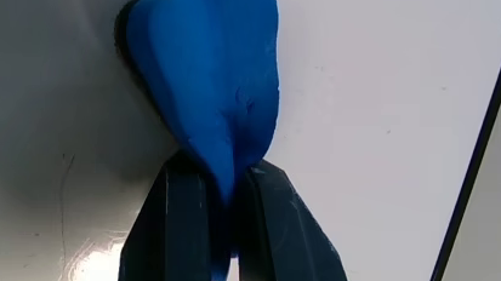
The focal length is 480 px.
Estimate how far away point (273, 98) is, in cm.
11.3
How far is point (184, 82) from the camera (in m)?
0.103
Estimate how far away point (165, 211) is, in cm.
9.4
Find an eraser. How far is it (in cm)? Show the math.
Pixel: (210, 80)
Edges: (161, 115), (277, 42)
Apparent span = √((277 - 161)² + (115 - 42)²) = 137 px
Real span ≈ 3.1 cm
Depth = focal length × real span / apparent span = 480 × 3.1 / 137 = 10.9 cm
